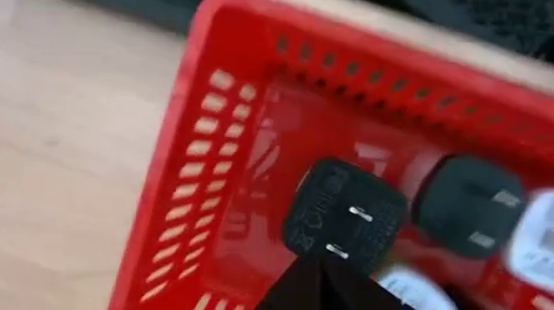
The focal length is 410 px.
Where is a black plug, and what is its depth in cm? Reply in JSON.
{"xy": [345, 214], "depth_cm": 13.3}
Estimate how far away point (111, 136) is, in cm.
16.3
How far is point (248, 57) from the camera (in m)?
0.125
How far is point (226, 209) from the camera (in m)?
0.162
